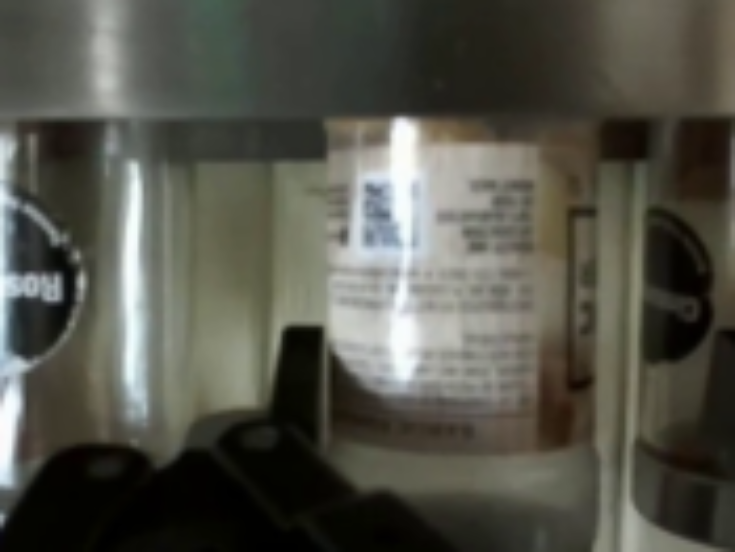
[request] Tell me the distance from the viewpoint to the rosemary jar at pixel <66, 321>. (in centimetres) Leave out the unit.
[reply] 14.7
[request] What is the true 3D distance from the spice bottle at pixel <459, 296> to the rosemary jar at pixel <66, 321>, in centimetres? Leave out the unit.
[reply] 6.2
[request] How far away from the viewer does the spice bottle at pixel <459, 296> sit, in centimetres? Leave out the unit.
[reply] 13.5
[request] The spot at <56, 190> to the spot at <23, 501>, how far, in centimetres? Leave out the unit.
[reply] 5.7
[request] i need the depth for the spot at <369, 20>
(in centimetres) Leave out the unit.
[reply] 12.8
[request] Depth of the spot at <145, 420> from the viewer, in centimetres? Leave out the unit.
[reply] 16.1
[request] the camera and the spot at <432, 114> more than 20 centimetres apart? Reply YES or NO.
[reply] NO
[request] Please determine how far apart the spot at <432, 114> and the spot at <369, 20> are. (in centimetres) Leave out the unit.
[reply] 1.6
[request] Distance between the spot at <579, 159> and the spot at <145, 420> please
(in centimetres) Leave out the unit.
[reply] 8.5
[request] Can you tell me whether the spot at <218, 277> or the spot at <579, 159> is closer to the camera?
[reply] spot at <579, 159>
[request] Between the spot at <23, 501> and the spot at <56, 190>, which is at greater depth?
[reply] spot at <56, 190>
